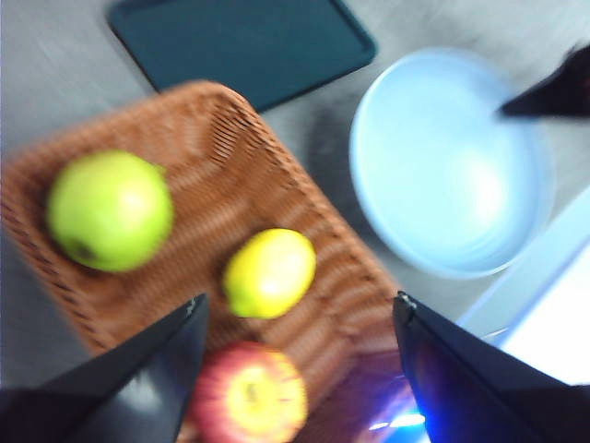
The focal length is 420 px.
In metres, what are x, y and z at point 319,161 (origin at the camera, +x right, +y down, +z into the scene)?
(0.018, -0.061, 0.426)

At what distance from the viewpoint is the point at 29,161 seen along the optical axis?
280 mm

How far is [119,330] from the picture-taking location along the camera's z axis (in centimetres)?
27.2

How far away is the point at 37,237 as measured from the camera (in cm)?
26.4

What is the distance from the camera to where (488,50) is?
585 millimetres

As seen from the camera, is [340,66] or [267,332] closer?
[267,332]

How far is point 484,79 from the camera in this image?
41.6 cm

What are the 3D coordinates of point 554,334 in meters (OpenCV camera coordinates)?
(0.262, 0.117, 0.437)

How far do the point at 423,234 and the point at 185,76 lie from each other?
27.9 cm

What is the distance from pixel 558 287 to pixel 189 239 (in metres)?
0.396

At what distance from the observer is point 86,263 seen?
0.916ft

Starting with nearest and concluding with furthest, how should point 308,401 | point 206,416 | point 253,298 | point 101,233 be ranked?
point 206,416 → point 101,233 → point 253,298 → point 308,401

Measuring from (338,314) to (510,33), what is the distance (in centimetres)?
51.8

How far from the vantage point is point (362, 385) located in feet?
1.062

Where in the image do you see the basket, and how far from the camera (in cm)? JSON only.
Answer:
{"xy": [213, 138], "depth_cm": 36.9}

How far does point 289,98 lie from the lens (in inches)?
17.34

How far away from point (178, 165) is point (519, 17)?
0.580m

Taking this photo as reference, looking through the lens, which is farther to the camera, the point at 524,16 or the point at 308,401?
the point at 524,16
